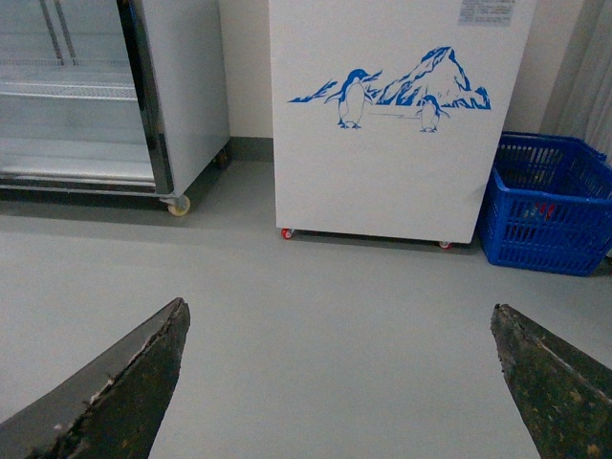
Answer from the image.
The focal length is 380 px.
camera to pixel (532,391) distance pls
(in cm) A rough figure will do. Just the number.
8
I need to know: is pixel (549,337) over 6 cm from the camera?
Yes
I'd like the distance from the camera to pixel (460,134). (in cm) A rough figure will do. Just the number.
80
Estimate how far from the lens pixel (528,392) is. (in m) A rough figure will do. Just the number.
0.09
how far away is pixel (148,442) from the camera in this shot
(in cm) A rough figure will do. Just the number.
8
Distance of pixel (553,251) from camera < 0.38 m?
No
